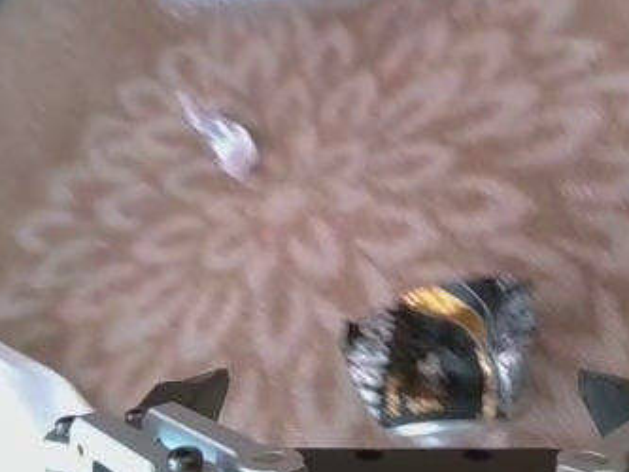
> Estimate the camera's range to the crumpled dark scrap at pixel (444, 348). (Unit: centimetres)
approximately 33.1 cm
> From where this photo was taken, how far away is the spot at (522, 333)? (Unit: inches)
approximately 12.9 in
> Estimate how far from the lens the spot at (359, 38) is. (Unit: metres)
approximately 0.526 m
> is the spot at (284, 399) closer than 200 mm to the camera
no
